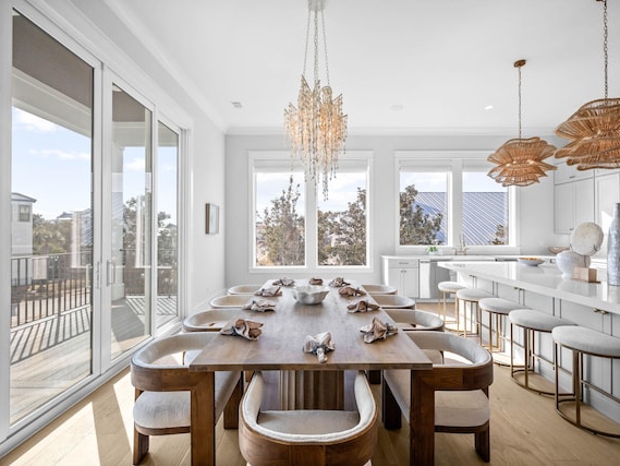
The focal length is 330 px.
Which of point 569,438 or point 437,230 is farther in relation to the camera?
point 437,230

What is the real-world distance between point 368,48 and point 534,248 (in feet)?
16.0

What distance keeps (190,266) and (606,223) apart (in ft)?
19.8

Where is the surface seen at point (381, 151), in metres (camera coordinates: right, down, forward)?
(1.31, -1.49, 5.93)

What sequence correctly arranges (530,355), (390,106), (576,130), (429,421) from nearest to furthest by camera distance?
(429,421)
(576,130)
(530,355)
(390,106)

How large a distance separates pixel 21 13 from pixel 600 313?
4.07 metres

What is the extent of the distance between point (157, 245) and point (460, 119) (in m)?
4.93

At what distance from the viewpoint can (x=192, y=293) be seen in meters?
4.28

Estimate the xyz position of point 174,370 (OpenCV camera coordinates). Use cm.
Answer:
(-58, 59, 140)

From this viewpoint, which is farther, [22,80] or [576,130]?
[576,130]

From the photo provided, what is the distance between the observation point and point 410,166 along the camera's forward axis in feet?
19.6

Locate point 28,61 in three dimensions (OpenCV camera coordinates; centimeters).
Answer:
(-173, -105, 200)

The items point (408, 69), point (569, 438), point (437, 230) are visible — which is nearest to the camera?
point (569, 438)

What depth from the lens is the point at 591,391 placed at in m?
2.25

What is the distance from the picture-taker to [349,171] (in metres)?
5.96

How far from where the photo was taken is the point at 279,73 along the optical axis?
12.5 feet

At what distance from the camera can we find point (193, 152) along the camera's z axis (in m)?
4.30

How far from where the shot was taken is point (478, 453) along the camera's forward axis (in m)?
1.79

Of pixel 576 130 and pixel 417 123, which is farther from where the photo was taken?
pixel 417 123

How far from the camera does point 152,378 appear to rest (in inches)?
55.2

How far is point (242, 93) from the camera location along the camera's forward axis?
4.36m

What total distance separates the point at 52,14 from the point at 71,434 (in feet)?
8.51

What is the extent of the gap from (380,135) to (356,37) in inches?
116
